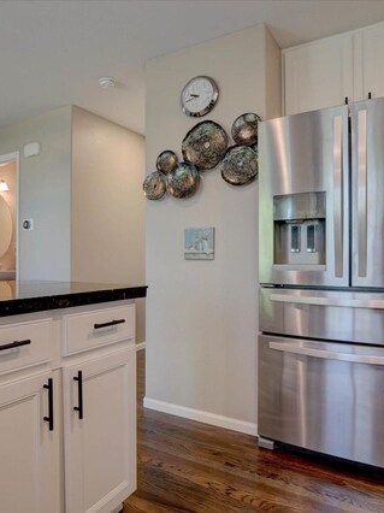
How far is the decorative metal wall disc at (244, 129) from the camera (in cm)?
239.5
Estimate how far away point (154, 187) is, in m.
2.791
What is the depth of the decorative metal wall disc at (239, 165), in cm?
240.9
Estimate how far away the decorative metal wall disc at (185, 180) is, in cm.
264.5
